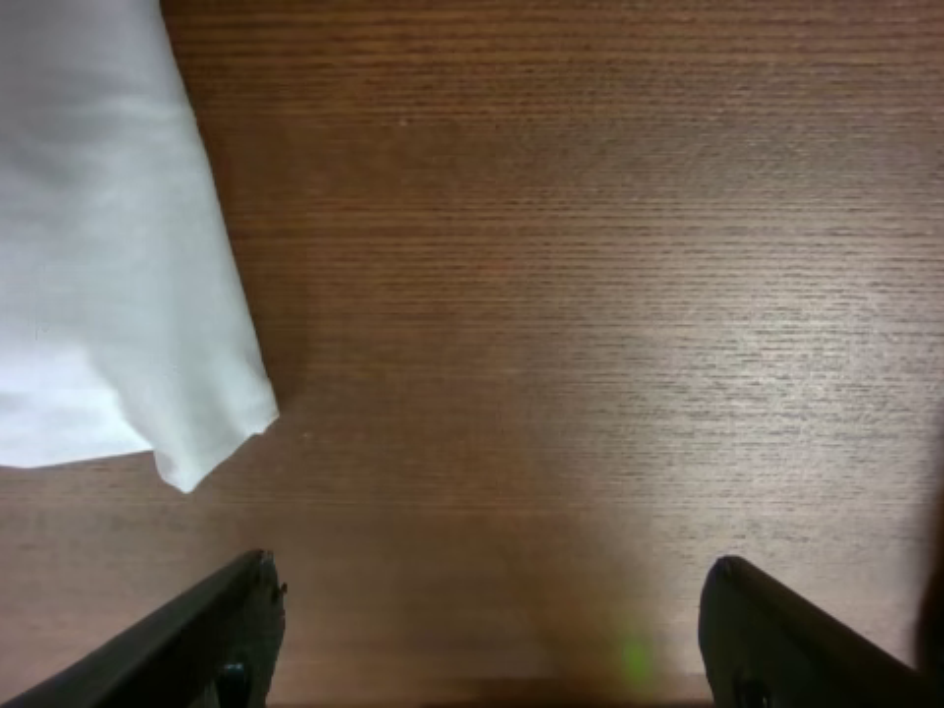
Question: Find the distance between the cloth at [65, 351] and the camera.
Answer: 0.200 m

Question: How far sideways must you move the gripper to be aligned with the cloth at [65, 351]?
Answer: 0.135 m left

